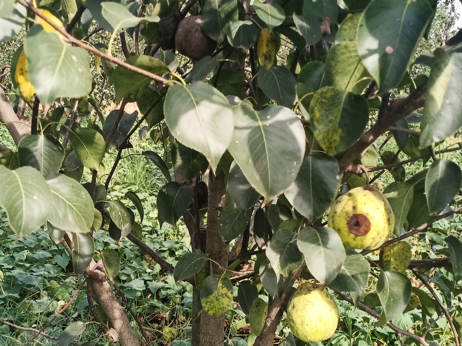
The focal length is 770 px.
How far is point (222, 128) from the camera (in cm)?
86.0
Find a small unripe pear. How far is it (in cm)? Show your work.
Location: (362, 218)
Edge pixels: (332, 205), (393, 232)
Size in pixels = √((393 - 332)² + (232 - 205)²) = 67 px
True size ≈ 8.6 cm
Depth = focal length · true size / size in pixels = 770 · 8.6 / 67 = 98.8 cm
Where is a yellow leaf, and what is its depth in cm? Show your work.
Location: (267, 47)
Edge pixels: (266, 68), (269, 29)
Size in pixels = √((269 - 266)² + (68 - 29)²) = 39 px
True size ≈ 5.5 cm
Depth = focal length · true size / size in pixels = 770 · 5.5 / 39 = 108.6 cm
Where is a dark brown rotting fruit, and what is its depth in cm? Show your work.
Location: (193, 38)
Edge pixels: (183, 19), (202, 57)
Size in pixels = √((202 - 183)² + (57 - 19)²) = 42 px
True size ≈ 6.2 cm
Depth = focal length · true size / size in pixels = 770 · 6.2 / 42 = 113.7 cm
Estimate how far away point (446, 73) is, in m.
0.788
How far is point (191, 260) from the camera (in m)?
1.287
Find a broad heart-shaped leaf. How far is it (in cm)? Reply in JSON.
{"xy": [392, 36], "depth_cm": 79.5}
